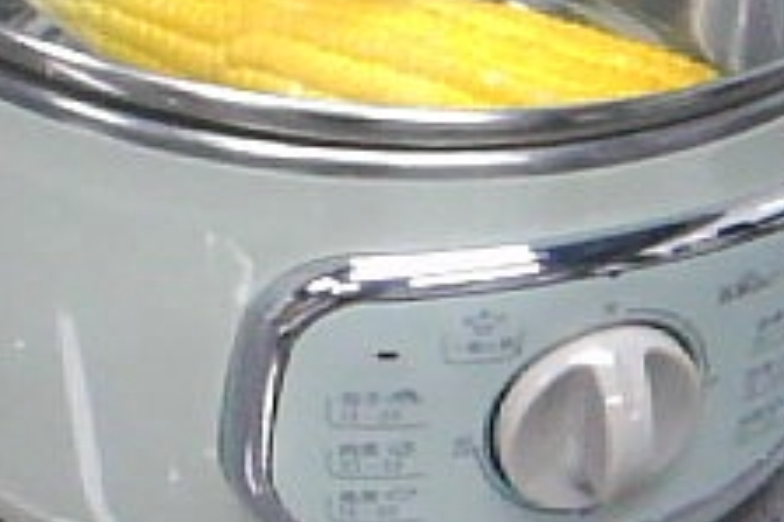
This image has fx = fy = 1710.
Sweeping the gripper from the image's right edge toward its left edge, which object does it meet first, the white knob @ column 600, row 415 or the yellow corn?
the white knob
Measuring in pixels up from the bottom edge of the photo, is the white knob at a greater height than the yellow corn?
no
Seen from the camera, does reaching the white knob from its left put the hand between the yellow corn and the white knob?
yes
